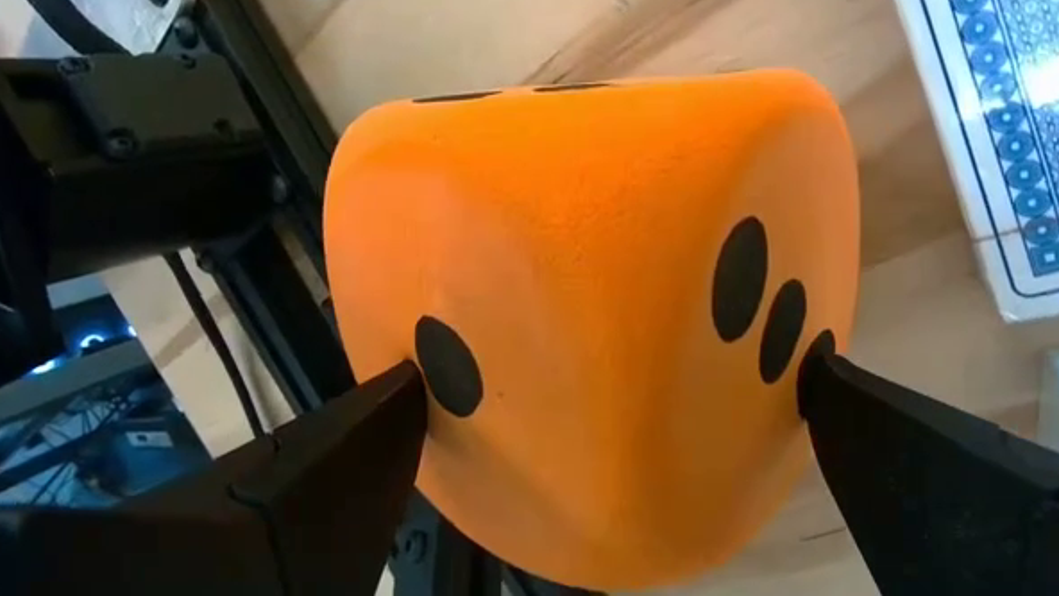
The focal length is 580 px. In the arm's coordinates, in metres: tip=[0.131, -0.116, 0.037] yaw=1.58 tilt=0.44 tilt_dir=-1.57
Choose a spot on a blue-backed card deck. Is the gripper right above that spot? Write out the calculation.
Blue-backed card deck: pixel (1015, 15)
Going straight down, the gripper lands at: (618, 380)
Gap right in the image ≈ 0.057 m
Gap up in the image ≈ 0.063 m
Image right, in the arm's axes = (cos(yaw), sin(yaw)) = (cos(1.58), sin(1.58)) = (-0.009, 1.000)
Image up, in the arm's axes = (-sin(yaw), cos(yaw)) = (-1.000, -0.009)
Move = gap right · image right + gap up · image up = 0.057 · (-0.009, 1.000) + 0.063 · (-1.000, -0.009) = (-0.064, 0.056) m
New position = tip + move = (0.131, -0.116) + (-0.064, 0.056) = (0.067, -0.060) m
Distance to move = √((-0.064)² + 0.056²) = 0.085 m
Lined up (within 0.02 m)? 0.085 ≥ 0.02, so no
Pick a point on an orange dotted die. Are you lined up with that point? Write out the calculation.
Orange dotted die: pixel (593, 231)
Going straight down, the gripper lands at: (618, 380)
Gap right in the image ≈ 0.005 m (as if seen from straight overhead; perspective puts the point's pixel left of the landing spot)
Gap up in the image ≈ 0.036 m
Image right, in the arm's axes = (cos(yaw), sin(yaw)) = (cos(1.58), sin(1.58)) = (-0.009, 1.000)
Image up, in the arm's axes = (-sin(yaw), cos(yaw)) = (-1.000, -0.009)
Move = gap right · image right + gap up · image up = 0.005 · (-0.009, 1.000) + 0.036 · (-1.000, -0.009) = (-0.036, 0.005) m
New position = tip + move = (0.131, -0.116) + (-0.036, 0.005) = (0.095, -0.111) m
Distance to move = √((-0.036)² + 0.005²) = 0.036 m
Lined up (within 0.02 m)? 0.036 ≥ 0.02, so no
